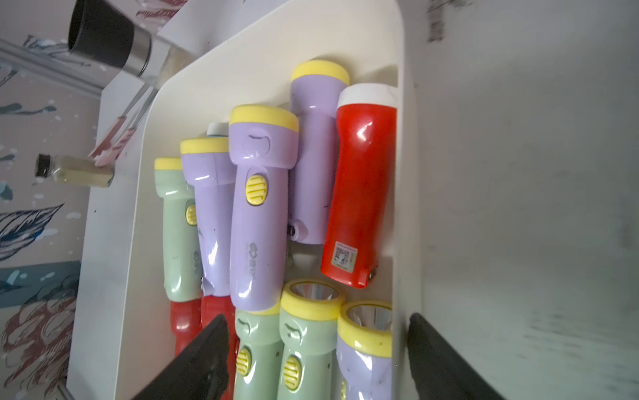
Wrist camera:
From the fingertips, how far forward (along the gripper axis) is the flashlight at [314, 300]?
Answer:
About 3.0 centimetres along the axis.
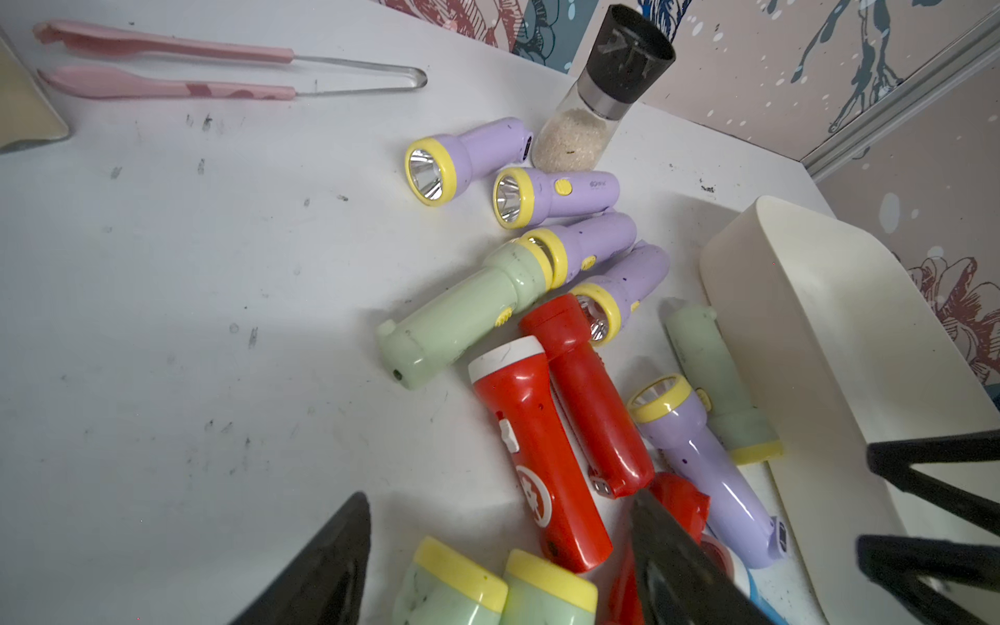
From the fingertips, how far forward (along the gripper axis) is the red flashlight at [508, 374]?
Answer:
About 9.4 centimetres along the axis.
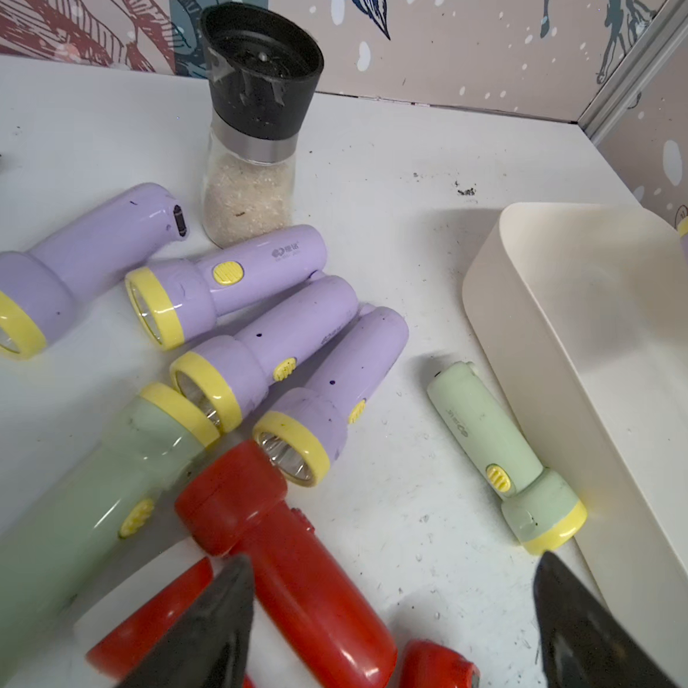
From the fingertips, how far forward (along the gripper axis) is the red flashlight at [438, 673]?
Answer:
About 3.7 centimetres along the axis.
